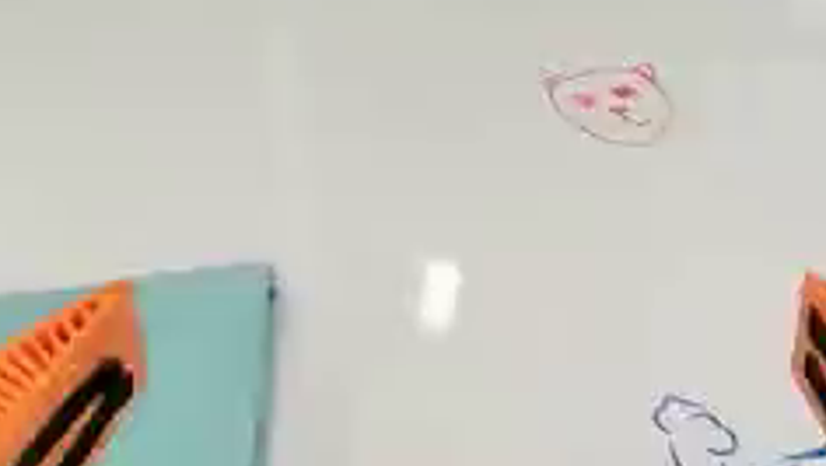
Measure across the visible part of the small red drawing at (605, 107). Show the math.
Physical size ~ 7.3 cm
Endpoints: (556, 112), (671, 101)
Apparent size = sqrt((671 - 556)**2 + (112 - 101)**2) = 116 px
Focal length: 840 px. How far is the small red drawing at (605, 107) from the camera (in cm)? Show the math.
Depth = focal length * physical size / apparent size = 840 * 7.3 / 116 = 52.9 cm
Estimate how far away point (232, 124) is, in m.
0.493
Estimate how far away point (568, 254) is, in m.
0.408
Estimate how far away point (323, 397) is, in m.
0.339
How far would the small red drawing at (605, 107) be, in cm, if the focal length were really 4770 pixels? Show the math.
Depth = focal length * physical size / apparent size = 4770 * 7.3 / 116 = 300.2 cm
